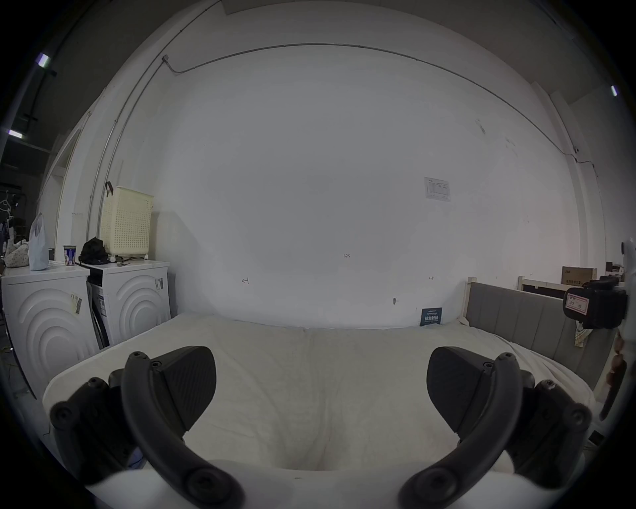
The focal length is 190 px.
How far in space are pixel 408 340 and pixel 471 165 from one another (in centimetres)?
148.9

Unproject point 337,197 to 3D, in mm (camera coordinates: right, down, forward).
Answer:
(122, -366, 1158)

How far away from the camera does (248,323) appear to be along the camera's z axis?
1.064 m

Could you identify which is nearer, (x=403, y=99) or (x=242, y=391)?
(x=242, y=391)

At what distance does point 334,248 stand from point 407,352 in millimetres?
725

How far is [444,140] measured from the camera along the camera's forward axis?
1.136 meters

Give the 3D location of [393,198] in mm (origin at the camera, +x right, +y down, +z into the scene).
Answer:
(495, -373, 1152)

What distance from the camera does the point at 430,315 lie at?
1147mm

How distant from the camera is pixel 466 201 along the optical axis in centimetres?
114.2

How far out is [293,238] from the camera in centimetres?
116.5

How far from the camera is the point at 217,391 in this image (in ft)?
1.442

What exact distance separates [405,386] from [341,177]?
1174mm

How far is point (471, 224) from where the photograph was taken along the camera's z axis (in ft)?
3.748

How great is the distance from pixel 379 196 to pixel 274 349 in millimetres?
1078

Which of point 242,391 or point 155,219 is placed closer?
point 242,391

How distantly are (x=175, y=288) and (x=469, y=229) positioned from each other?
232.1 cm

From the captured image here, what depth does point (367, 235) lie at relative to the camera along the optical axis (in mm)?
1157

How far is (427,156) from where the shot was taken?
1143mm

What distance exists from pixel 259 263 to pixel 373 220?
0.777 m

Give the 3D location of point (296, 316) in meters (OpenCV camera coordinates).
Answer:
(-0.139, 0.396, 1.161)
